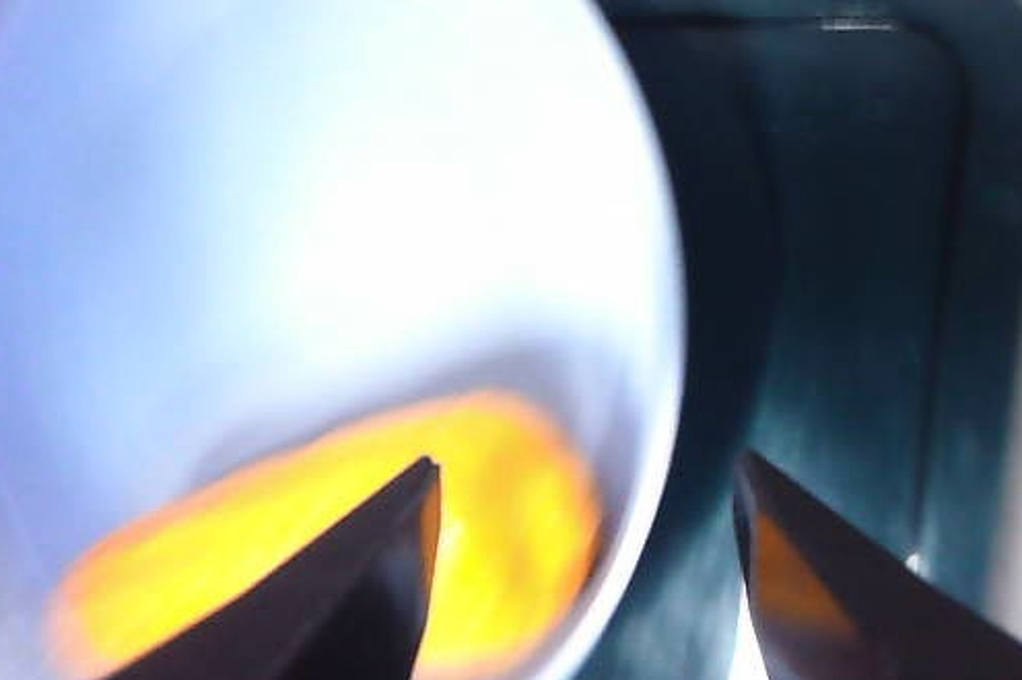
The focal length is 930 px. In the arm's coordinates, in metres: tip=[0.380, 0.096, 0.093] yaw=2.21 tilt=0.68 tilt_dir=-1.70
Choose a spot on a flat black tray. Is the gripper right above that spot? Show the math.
Flat black tray: pixel (858, 180)
Where the gripper would land: (745, 442)
Error right in the image: about 0.022 m
Error up in the image: about 0.047 m
Image right, in the arm's axes = (cos(yaw), sin(yaw)) = (cos(2.21), sin(2.21)) = (-0.597, 0.803)
Image up, in the arm's axes = (-sin(yaw), cos(yaw)) = (-0.803, -0.597)
Move = error right * image right + error up * image up = 0.022 * (-0.597, 0.803) + 0.047 * (-0.803, -0.597) = (-0.051, -0.010) m
Target = tip + move = (0.380, 0.096) + (-0.051, -0.010) = (0.329, 0.086) m
Length of the move = sqrt((-0.051)^2 + (-0.010)^2) = 0.052 m
Lined up (within 0.02 m)? 0.052 >= 0.02, so no
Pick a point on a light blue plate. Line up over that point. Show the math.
Light blue plate: pixel (279, 139)
Where the gripper would land: (745, 442)
Error right in the image: about -0.112 m
Error up in the image: about 0.065 m
Image right, in the arm's axes = (cos(yaw), sin(yaw)) = (cos(2.21), sin(2.21)) = (-0.597, 0.803)
Image up, in the arm's axes = (-sin(yaw), cos(yaw)) = (-0.803, -0.597)
Move = error right * image right + error up * image up = -0.112 * (-0.597, 0.803) + 0.065 * (-0.803, -0.597) = (0.015, -0.129) m
Target = tip + move = (0.380, 0.096) + (0.015, -0.129) = (0.395, -0.033) m
Length of the move = sqrt(0.015^2 + (-0.129)^2) = 0.130 m
Lined up already (within 0.02 m)? 0.130 >= 0.02, so no
